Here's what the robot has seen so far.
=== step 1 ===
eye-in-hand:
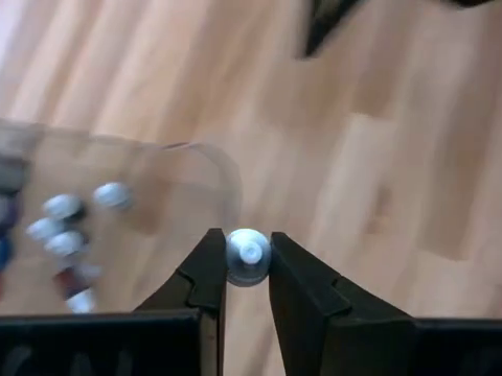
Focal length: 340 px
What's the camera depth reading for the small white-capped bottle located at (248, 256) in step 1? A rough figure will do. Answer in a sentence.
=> The z-distance from the camera to the small white-capped bottle located at (248, 256) in step 1 is 10 centimeters.
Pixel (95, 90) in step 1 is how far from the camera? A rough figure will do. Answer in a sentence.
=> Seen from the camera, pixel (95, 90) in step 1 lies at a depth of 32 centimeters.
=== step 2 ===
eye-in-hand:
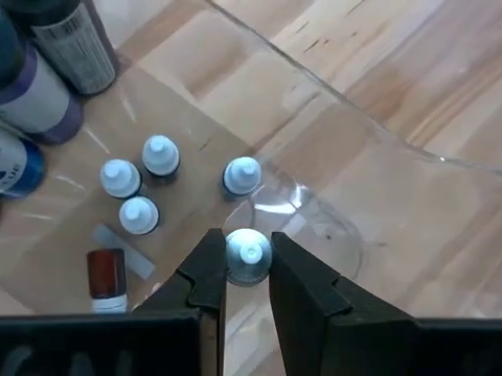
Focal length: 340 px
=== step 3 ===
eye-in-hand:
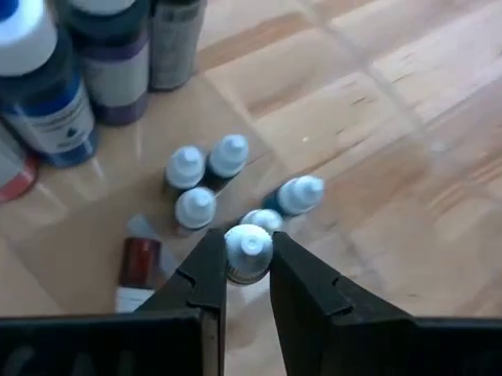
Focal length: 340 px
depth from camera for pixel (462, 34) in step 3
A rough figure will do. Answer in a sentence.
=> The estimated depth of pixel (462, 34) in step 3 from the camera is 30 centimeters.
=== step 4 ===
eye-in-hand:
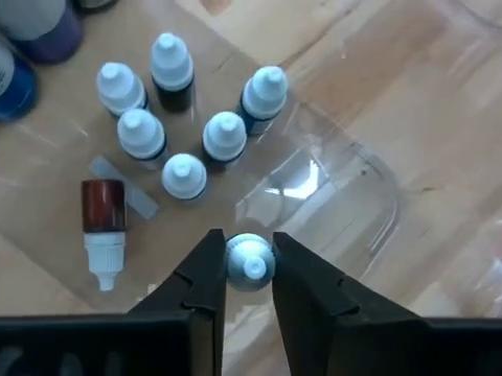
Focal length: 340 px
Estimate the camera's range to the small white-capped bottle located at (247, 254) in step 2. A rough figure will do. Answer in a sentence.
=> Seen from the camera, the small white-capped bottle located at (247, 254) in step 2 lies at a depth of 10 centimeters.
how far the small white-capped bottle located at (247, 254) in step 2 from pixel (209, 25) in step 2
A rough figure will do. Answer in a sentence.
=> As the crow flies, the small white-capped bottle located at (247, 254) in step 2 to pixel (209, 25) in step 2 is 17 centimeters.
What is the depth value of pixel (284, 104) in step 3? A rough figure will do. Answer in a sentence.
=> By my estimate, pixel (284, 104) in step 3 is 23 centimeters from the camera.
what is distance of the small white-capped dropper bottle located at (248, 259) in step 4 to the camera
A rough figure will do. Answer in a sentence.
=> Looking through the camera, the small white-capped dropper bottle located at (248, 259) in step 4 is about 9 centimeters away.
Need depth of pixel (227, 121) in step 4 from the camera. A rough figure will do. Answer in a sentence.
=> The range from the camera to pixel (227, 121) in step 4 is 13 centimeters.
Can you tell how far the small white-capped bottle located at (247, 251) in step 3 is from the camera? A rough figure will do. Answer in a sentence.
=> The distance from the camera to the small white-capped bottle located at (247, 251) in step 3 is 9 centimeters.
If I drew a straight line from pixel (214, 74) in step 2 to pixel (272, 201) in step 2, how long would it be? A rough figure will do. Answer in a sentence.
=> The actual distance between pixel (214, 74) in step 2 and pixel (272, 201) in step 2 is close to 9 centimeters.
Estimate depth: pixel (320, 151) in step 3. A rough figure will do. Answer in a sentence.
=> Pixel (320, 151) in step 3 has a depth from the camera of 23 centimeters.
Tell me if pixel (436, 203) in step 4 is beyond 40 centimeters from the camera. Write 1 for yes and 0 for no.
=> 0
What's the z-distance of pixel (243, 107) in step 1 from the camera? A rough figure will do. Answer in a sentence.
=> Pixel (243, 107) in step 1 appears at a camera distance of 32 centimeters.
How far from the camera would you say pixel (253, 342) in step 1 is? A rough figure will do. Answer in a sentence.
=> The estimated depth of pixel (253, 342) in step 1 from the camera is 29 centimeters.
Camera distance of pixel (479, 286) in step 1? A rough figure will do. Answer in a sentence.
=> Pixel (479, 286) in step 1 sits 31 centimeters from the camera.
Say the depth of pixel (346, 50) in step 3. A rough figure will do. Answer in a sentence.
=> Pixel (346, 50) in step 3 lies at roughly 26 centimeters from the camera.
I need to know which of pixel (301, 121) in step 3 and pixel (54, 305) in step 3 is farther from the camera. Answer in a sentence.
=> Of pixel (301, 121) in step 3 and pixel (54, 305) in step 3, the camera is farther from pixel (301, 121) in step 3.
